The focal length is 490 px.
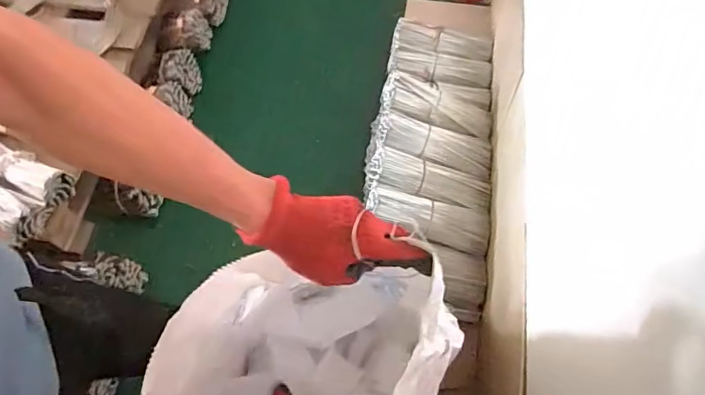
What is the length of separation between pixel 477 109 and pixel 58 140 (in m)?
1.210

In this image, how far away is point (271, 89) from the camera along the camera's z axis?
200.7cm

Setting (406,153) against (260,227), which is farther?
(406,153)

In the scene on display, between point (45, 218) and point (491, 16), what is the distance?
4.623 ft

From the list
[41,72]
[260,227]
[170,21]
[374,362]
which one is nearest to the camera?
[41,72]

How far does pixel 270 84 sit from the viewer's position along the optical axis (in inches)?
79.18

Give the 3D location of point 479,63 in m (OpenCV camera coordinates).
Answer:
(0.392, -0.414, 1.509)

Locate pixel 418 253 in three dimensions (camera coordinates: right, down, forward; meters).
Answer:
(0.060, 0.052, 0.448)

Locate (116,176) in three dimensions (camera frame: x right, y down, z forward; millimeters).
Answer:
(-181, -16, 375)

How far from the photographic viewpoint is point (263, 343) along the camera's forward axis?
2.346 feet

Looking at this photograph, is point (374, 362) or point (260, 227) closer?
point (260, 227)

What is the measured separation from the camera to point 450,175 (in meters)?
1.277

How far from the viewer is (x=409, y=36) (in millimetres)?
1521

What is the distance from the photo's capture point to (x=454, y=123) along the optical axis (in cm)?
134.9

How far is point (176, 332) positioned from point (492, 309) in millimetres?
851

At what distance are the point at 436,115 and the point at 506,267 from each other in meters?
0.446

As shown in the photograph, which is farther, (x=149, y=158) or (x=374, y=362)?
(x=374, y=362)

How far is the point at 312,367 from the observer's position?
690mm

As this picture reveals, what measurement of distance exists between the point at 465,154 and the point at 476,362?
530mm

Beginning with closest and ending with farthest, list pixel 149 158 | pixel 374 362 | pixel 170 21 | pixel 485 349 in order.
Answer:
1. pixel 149 158
2. pixel 374 362
3. pixel 485 349
4. pixel 170 21

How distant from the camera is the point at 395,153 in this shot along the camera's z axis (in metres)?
1.277

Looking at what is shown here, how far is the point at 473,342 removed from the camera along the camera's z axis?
44.43 inches

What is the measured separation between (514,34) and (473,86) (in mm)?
243
